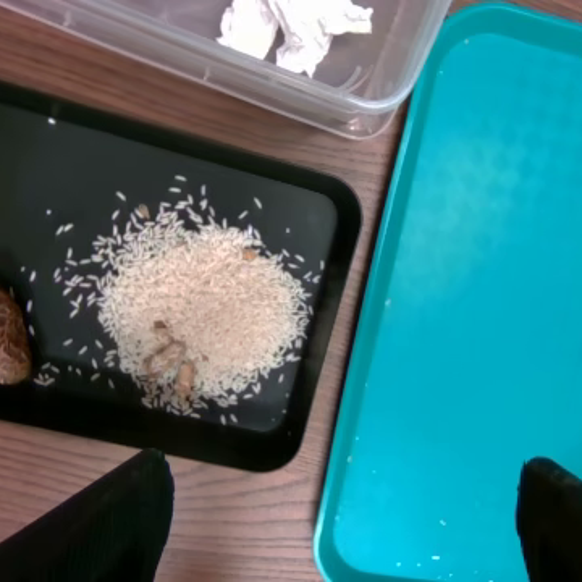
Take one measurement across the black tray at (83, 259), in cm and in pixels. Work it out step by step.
Physical size ≈ 19.8 cm
Edge pixels: (37, 426), (122, 119)
Size in pixels = √((122 - 37)² + (426 - 119)²) = 319 px
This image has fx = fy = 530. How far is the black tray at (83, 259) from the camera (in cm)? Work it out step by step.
Depth = focal length · physical size / size in pixels = 530 · 19.8 / 319 = 32.9 cm
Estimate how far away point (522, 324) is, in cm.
37.0
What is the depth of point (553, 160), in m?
0.356
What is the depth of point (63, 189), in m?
0.320
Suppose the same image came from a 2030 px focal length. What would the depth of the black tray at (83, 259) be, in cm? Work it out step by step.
Depth = focal length · physical size / size in pixels = 2030 · 19.8 / 319 = 126.0 cm
